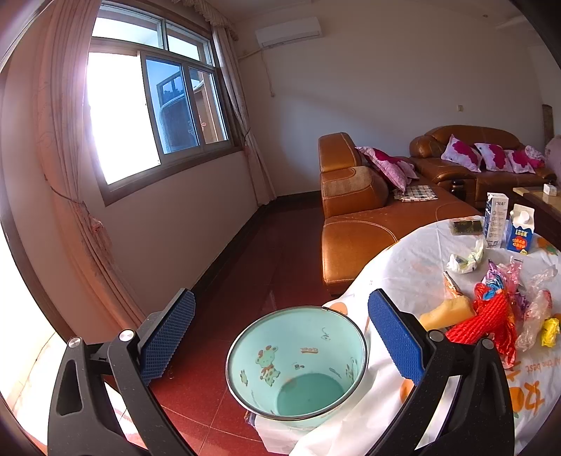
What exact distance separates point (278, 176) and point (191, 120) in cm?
142.9

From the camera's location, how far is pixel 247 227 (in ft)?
7.60

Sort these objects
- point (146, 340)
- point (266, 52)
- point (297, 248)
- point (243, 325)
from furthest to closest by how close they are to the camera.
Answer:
point (266, 52) → point (297, 248) → point (243, 325) → point (146, 340)

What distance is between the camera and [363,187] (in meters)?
1.24

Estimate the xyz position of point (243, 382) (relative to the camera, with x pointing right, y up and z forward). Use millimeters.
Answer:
(-65, -263, 303)

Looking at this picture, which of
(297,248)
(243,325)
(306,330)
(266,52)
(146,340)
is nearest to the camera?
(146,340)

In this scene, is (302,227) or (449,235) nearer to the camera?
(449,235)

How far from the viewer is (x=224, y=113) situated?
2.17 m

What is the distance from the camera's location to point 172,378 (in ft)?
2.68

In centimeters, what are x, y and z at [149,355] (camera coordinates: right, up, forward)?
(-5.4, -5.1, 6.5)

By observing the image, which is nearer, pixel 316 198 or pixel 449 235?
pixel 449 235

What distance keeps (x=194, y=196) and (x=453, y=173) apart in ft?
7.37

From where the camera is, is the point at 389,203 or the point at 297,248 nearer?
the point at 389,203

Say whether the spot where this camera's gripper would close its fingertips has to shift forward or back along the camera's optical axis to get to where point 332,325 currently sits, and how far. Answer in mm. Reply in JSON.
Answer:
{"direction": "forward", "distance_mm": 234}

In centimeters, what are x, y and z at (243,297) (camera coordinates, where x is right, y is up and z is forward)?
(-25.3, -45.7, 141.1)

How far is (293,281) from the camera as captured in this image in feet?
4.84

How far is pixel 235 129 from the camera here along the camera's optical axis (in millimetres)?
2312

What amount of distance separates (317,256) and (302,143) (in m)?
1.58

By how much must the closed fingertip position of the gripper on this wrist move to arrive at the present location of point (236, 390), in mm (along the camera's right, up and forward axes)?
(-65, -200, 119)

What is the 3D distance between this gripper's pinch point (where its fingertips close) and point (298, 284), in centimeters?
134.5

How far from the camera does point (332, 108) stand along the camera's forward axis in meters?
2.31

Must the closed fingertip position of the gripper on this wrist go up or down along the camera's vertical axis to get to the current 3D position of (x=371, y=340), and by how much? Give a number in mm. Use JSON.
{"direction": "down", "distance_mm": 134}

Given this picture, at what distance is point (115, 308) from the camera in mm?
683

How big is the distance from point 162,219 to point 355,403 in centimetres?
133.6

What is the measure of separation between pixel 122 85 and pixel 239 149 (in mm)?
1563

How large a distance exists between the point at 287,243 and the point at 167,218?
3.642 ft

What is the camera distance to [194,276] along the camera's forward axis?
144.3 cm
